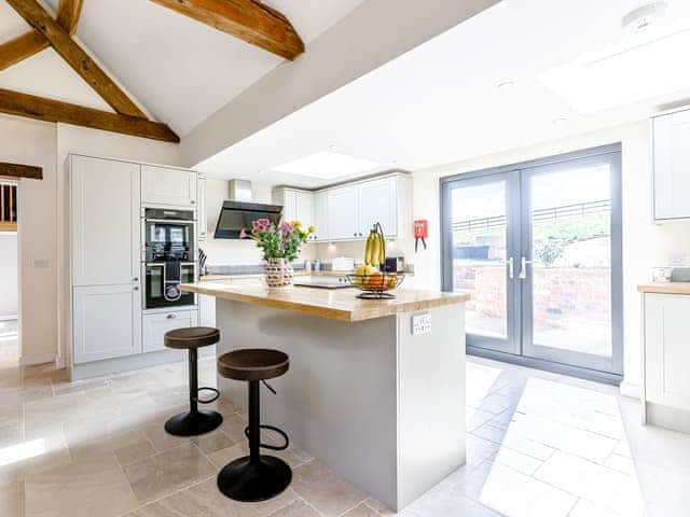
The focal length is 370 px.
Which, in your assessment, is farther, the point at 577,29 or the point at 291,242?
the point at 291,242

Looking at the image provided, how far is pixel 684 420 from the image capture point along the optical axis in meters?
2.49

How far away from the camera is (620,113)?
299 centimetres

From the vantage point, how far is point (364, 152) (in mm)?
4012

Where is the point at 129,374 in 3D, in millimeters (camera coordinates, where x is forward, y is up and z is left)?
(3896, -1229, 2281)

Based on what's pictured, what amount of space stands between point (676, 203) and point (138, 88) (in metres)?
5.35

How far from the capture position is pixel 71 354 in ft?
12.0

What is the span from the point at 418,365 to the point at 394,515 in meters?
0.69

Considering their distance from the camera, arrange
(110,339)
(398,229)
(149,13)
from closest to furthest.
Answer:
1. (149,13)
2. (110,339)
3. (398,229)

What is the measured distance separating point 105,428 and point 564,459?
305 cm

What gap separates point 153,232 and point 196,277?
70 centimetres

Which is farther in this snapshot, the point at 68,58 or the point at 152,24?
the point at 68,58

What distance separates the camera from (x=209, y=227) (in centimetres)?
529

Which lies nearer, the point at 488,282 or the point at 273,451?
the point at 273,451

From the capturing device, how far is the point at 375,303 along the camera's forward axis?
1726 mm

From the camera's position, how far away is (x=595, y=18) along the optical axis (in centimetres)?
177

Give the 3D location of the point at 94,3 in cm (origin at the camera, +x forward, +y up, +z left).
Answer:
(337, 234, 230)

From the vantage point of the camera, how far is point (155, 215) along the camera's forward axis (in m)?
4.18

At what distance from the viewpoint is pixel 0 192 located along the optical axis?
655 cm

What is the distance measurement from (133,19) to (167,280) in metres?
2.59

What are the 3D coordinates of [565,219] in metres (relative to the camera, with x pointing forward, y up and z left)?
(3.78, 0.40, -2.27)

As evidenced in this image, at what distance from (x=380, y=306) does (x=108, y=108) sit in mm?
4432

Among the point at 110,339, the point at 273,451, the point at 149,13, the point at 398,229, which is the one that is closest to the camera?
the point at 273,451
